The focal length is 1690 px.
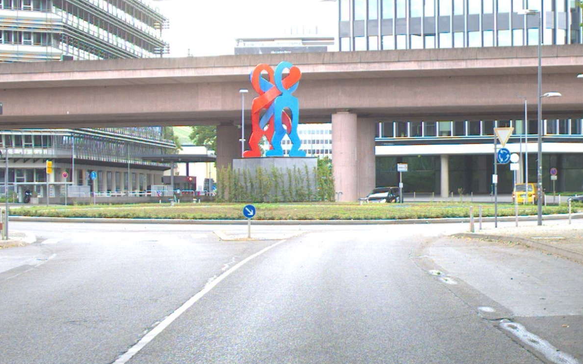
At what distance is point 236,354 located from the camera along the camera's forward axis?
51.2 ft

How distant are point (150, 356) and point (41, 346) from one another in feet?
5.55

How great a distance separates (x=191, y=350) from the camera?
16.0 m

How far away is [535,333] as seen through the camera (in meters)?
19.0

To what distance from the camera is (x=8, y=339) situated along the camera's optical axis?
17597 millimetres

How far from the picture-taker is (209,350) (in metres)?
16.0

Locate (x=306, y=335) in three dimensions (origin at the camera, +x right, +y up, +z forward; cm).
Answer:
(16, -162, 1790)

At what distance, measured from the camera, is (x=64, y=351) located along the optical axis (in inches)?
626

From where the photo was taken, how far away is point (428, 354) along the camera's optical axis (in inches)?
631

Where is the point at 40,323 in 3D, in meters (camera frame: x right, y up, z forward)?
(-2.93, -1.64, 19.74)

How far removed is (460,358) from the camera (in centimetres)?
1578

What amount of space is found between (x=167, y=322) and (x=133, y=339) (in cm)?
211

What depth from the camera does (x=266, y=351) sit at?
16089 mm

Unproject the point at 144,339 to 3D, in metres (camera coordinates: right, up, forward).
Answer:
(-1.48, -1.58, 17.04)

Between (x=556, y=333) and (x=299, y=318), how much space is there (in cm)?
323

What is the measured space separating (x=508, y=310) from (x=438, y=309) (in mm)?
933

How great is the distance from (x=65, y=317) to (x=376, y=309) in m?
3.98
